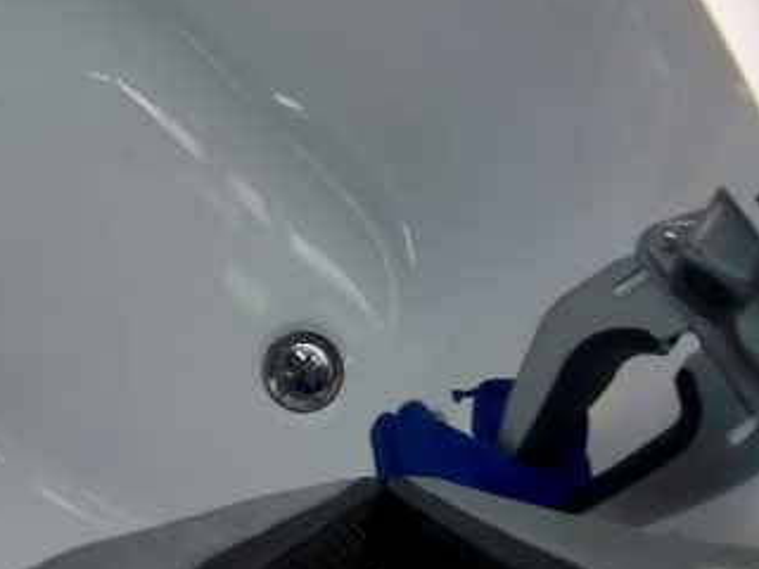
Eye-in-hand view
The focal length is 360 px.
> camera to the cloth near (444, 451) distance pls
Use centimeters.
14.5 cm.
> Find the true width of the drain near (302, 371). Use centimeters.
6.7 cm.
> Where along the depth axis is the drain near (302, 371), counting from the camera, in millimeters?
287 mm.
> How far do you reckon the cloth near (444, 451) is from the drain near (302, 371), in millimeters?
170 mm.
